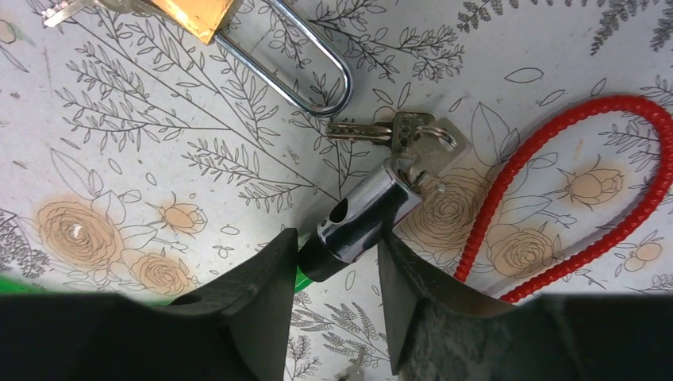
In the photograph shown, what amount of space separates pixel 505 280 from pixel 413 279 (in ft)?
0.304

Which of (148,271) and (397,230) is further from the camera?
(148,271)

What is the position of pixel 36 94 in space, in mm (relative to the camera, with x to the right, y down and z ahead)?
(-117, -39, 131)

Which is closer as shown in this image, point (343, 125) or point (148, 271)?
point (343, 125)

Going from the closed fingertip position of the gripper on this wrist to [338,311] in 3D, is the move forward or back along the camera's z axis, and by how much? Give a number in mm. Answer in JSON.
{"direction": "forward", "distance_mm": 25}

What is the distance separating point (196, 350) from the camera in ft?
0.167

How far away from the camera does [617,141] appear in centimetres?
12.6

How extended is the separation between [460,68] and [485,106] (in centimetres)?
1.7

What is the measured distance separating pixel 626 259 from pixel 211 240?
0.610 feet

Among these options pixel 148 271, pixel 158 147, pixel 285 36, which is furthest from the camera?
pixel 148 271

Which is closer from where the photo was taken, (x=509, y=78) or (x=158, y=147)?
(x=509, y=78)

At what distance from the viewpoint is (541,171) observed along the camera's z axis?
133mm

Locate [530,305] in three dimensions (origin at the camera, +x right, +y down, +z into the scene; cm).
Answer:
(1.9, 1.1, 3.5)

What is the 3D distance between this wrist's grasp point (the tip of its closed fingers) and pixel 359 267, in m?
0.022

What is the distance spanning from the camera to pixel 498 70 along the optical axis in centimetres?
11.7

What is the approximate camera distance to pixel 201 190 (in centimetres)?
14.7

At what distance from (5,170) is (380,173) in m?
0.162

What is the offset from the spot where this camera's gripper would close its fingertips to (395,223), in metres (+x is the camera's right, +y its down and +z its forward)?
(0.022, -0.007, -0.021)

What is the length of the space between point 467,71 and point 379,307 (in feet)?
0.378

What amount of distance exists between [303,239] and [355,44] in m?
0.083

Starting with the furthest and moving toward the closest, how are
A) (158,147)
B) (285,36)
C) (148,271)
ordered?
1. (148,271)
2. (158,147)
3. (285,36)

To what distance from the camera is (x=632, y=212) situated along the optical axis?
0.442ft

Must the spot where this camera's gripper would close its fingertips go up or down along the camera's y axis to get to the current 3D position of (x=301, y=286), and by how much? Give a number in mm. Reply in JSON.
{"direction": "down", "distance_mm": 22}

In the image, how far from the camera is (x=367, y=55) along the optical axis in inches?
4.63

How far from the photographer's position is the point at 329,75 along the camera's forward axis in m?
0.121

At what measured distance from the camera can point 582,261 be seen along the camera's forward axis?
5.57 inches

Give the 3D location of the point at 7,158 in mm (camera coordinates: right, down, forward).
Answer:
(-142, -15, 145)
